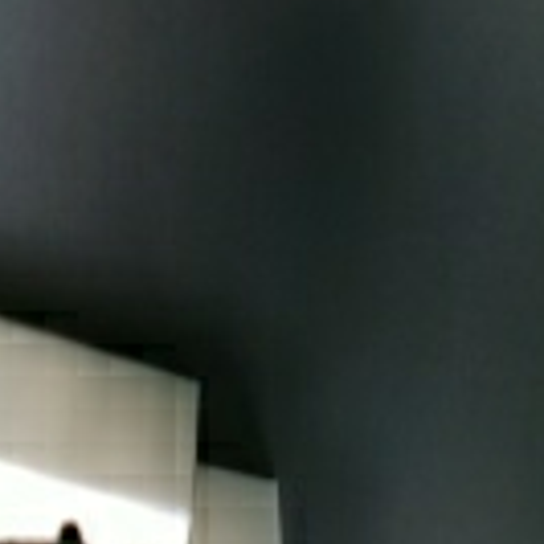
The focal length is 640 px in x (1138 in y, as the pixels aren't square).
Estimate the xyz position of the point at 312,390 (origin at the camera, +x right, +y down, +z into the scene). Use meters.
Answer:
(0.010, 0.017, 0.161)

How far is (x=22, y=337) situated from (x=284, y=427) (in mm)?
62

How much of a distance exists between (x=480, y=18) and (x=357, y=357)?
5.4 centimetres

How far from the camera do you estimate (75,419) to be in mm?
141

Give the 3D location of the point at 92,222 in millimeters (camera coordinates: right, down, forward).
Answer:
(-40, -6, 148)

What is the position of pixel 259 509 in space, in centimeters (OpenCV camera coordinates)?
(-0.3, 3.2, 15.8)

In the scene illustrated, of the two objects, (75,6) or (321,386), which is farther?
(321,386)

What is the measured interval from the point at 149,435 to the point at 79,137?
40 millimetres

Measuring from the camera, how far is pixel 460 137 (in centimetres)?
14.9

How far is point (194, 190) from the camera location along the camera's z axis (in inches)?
5.83

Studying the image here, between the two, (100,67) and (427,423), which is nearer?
(100,67)

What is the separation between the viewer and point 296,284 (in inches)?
6.08

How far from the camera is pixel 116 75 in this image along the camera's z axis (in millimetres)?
142

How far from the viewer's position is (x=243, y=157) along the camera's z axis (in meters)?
0.147

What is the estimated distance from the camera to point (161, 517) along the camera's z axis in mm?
131

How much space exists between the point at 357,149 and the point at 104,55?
0.057 m

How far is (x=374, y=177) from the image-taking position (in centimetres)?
15.0

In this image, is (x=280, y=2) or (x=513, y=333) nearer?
(x=280, y=2)

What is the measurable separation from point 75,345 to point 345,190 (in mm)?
66

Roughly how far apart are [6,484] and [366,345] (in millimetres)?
81

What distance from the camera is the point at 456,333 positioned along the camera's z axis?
0.160 meters
